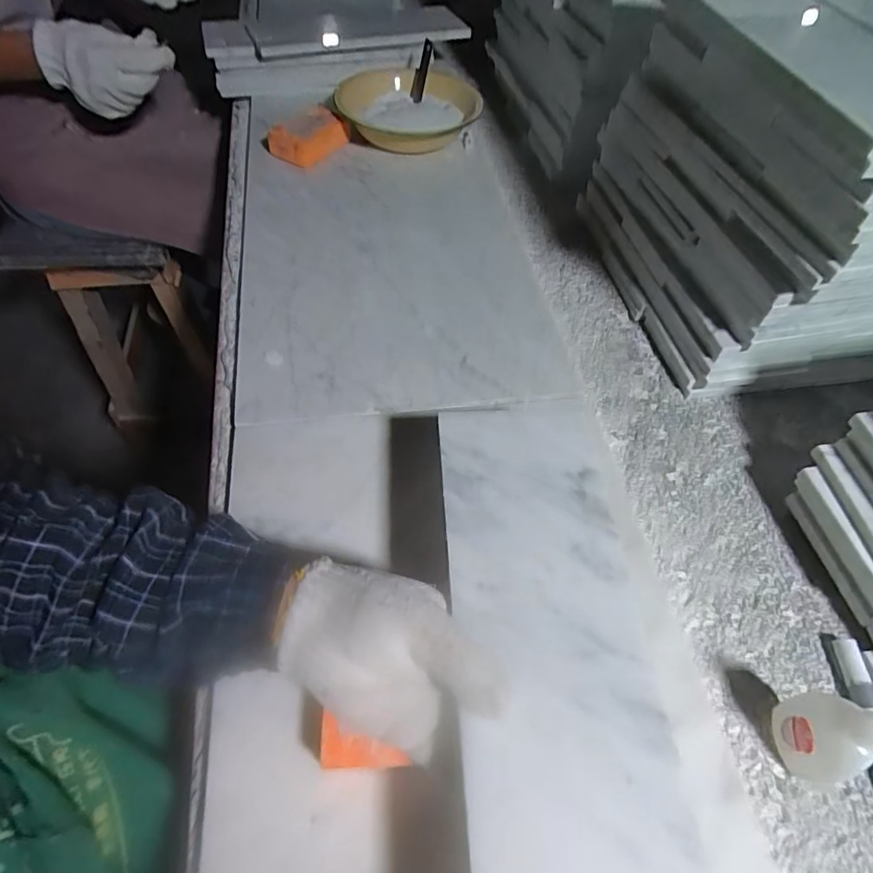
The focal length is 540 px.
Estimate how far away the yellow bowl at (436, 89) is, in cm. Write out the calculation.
Endpoints: (332, 103), (482, 109)
Real size ≈ 20.3 cm
Apparent size = √((482 − 332)² + (109 − 103)²) = 150 px
Depth = focal length × real size / apparent size = 540 × 20.3 / 150 = 73.1 cm
